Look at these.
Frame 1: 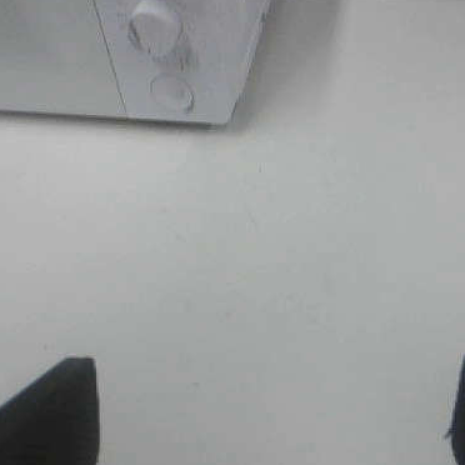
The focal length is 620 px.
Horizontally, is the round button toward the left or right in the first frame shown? left
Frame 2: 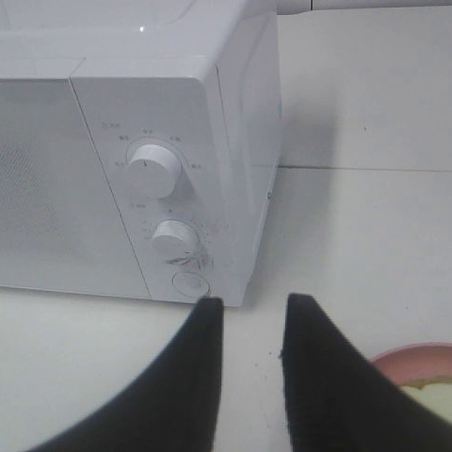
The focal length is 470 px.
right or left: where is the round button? left
